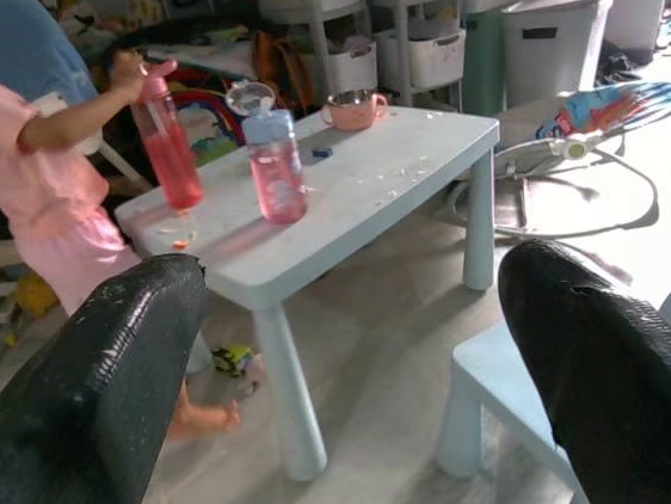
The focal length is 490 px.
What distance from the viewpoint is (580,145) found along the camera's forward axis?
1.26 metres

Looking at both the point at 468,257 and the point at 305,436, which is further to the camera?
the point at 468,257

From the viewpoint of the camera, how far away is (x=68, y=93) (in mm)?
1183

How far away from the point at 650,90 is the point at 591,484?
166.6 cm

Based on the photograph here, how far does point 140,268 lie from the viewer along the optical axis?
0.09 m

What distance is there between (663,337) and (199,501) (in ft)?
3.35

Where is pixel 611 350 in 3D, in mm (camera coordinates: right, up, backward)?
(38, -13, -67)

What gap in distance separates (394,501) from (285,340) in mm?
368

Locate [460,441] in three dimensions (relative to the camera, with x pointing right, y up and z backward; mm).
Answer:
(216, -327, -848)

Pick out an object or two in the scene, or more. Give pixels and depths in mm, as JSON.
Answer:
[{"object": "baby bouncer", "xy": [591, 115], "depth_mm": 1488}]

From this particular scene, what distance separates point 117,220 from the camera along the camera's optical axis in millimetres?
985

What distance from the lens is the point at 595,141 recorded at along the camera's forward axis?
4.143 ft

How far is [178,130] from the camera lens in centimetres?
90.1

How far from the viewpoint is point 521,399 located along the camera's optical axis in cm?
66.7

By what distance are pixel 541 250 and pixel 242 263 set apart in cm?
67.5

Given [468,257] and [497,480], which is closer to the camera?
[497,480]

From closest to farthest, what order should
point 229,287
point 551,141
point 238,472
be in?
point 229,287
point 238,472
point 551,141

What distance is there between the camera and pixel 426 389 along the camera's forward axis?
105.5 cm
